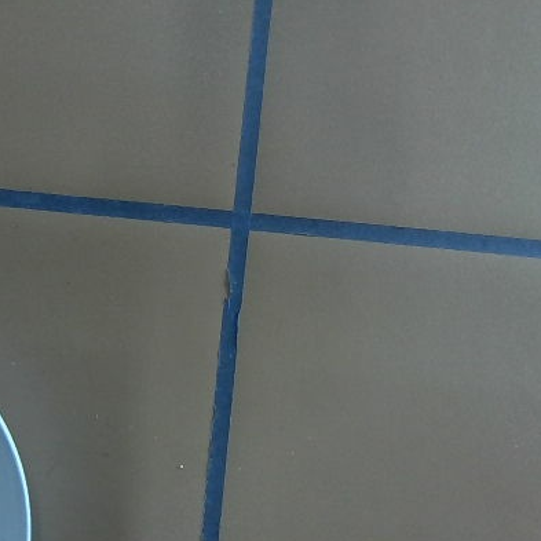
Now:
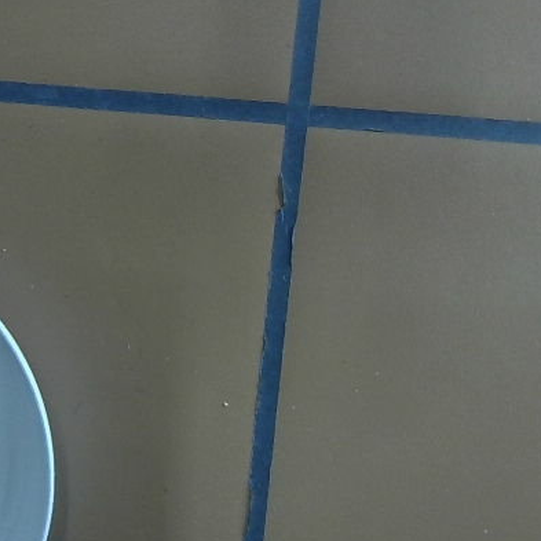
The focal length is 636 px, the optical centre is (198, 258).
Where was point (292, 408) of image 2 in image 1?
[238, 469]
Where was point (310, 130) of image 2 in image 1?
[251, 233]
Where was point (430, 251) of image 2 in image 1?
[350, 334]
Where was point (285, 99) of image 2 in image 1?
[231, 207]
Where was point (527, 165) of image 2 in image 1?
[427, 264]
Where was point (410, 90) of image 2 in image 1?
[332, 202]
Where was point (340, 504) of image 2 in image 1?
out of view
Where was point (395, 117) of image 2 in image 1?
[320, 224]
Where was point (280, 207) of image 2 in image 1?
[227, 296]
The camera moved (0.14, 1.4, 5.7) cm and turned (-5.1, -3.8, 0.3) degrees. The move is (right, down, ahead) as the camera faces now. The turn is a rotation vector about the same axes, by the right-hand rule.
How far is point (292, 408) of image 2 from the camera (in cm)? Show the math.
In image 1: (238, 469)
Lens distortion: small
Without the rotation = (238, 469) rotated by (5.1, 3.8, -0.3) degrees = (280, 409)
Disparity in x = 280 − 292 = -12 px
Pixels from centre = 280 − 198 = 82 px
Depth = (focal length × move right − pixels from centre × move ahead) ÷ disparity = (636 × 0.14 − 82 × 5.7) ÷ (-12) = (89.04 − 467.4) ÷ (-12) = -378.36 ÷ (-12) = 31.5 cm
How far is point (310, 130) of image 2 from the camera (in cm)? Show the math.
In image 1: (251, 233)
Lens distortion: small
Without the rotation = (251, 233) rotated by (5.1, 3.8, -0.3) degrees = (294, 175)
Disparity in y = 175 − 130 = 45 px
Pixels from centre = 175 − 258 = -83 px
Depth = (focal length × move down − pixels from centre × move ahead) ÷ disparity = (636 × 1.4 − (-83) × 5.7) ÷ 45 = (890.4 − (-473.1)) ÷ 45 = 1363.5 ÷ 45 = 30.3 cm
